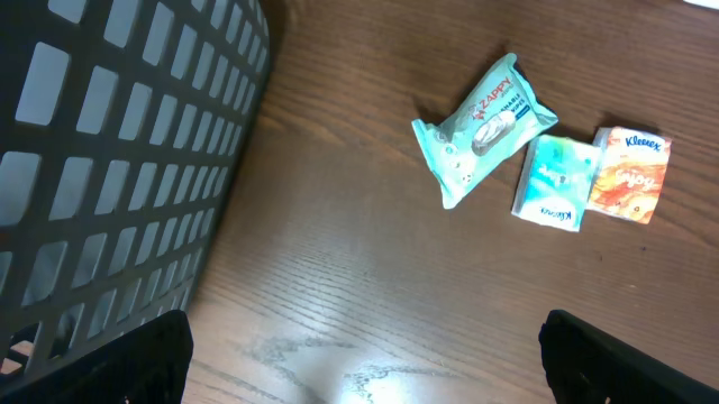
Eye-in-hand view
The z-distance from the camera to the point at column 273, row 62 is 35 centimetres.
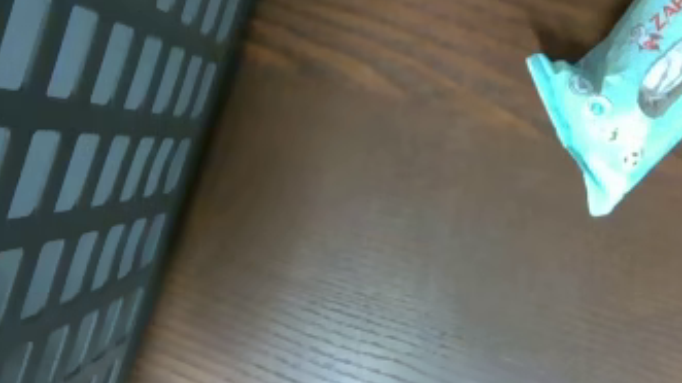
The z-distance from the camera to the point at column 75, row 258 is 25 centimetres.
